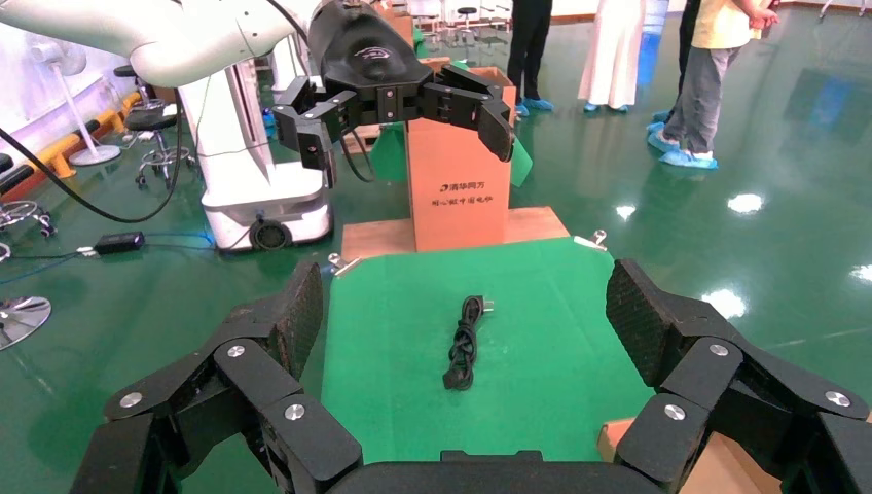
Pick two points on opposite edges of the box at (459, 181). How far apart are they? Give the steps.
True size ≈ 42.5 cm
Endpoints: (409, 186), (509, 178)
Apparent size = √((509 - 409)² + (186 - 178)²) = 100 px
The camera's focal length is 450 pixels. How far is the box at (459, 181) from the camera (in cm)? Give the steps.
Depth = focal length × true size / apparent size = 450 × 42.5 / 100 = 191.2 cm
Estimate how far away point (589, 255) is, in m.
0.968
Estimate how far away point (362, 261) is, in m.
0.969
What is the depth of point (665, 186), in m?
2.550
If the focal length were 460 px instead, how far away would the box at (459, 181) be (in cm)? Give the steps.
Depth = focal length × true size / apparent size = 460 × 42.5 / 100 = 195.5 cm
